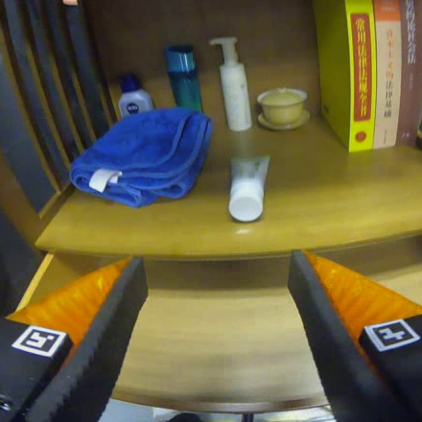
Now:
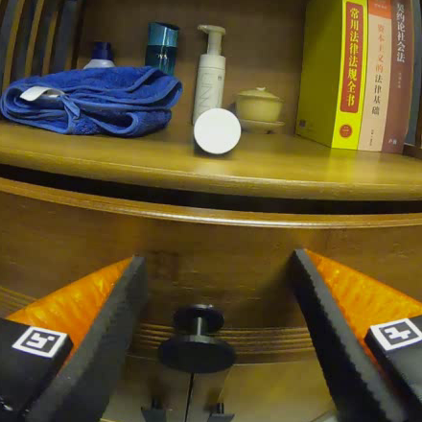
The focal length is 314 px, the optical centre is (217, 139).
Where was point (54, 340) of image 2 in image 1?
on the gripper
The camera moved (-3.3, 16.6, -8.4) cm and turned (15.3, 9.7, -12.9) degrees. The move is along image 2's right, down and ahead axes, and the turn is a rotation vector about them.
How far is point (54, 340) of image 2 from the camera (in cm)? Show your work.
Match in image 1: it moves with the camera, so can't triangulate
Depth by eye ≈ 6.5 cm
